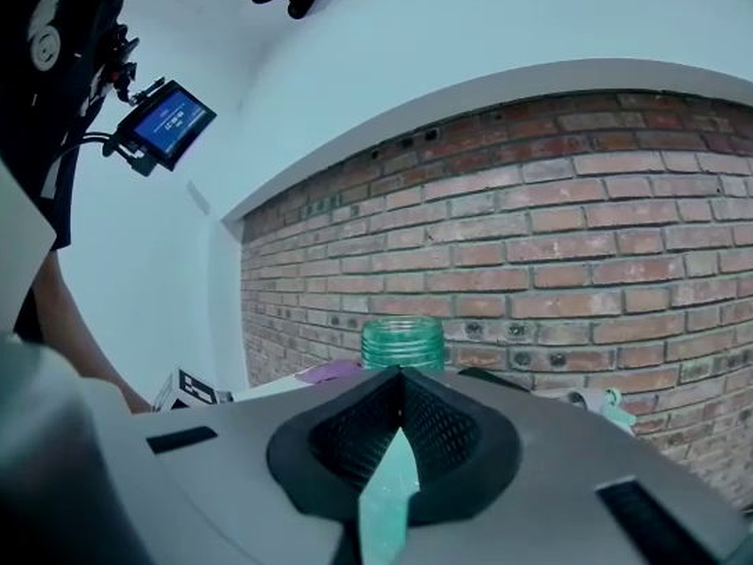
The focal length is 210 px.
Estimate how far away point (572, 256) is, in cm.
35.9
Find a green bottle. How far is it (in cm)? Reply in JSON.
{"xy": [389, 339], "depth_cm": 13.9}
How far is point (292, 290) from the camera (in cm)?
81.6
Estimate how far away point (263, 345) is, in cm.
94.7
